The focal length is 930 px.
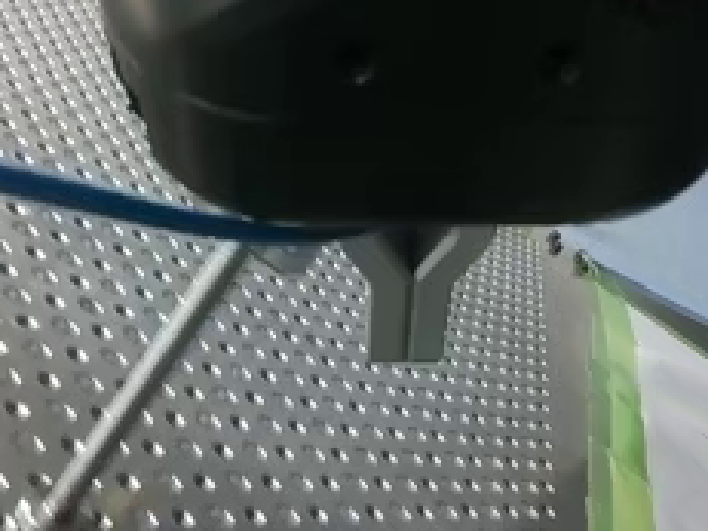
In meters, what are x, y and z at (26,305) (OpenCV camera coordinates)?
(-0.113, 0.014, 0.320)

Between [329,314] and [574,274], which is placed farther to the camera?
[574,274]

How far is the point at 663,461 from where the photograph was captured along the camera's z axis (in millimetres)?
557

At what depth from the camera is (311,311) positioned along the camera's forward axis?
1.449ft

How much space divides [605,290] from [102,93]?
47.0 cm

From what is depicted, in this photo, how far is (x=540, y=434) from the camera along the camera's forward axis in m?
0.48

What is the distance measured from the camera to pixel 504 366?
0.53 metres

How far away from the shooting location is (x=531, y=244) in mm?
787

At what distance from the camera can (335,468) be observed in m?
0.35

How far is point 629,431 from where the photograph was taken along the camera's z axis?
21.97 inches

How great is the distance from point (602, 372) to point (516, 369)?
0.11 metres

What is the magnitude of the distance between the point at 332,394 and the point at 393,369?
2.33 inches

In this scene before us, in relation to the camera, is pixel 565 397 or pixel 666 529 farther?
pixel 565 397

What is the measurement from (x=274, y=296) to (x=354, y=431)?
0.09m

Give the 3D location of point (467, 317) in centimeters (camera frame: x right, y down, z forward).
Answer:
(6.8, 3.1, 55.7)

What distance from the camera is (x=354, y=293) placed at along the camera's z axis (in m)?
0.49

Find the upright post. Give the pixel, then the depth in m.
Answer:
(142,394), 0.229 m

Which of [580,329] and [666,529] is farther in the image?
[580,329]
